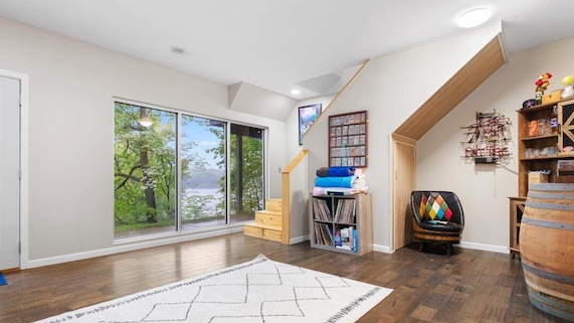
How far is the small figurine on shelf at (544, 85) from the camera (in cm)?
356.8
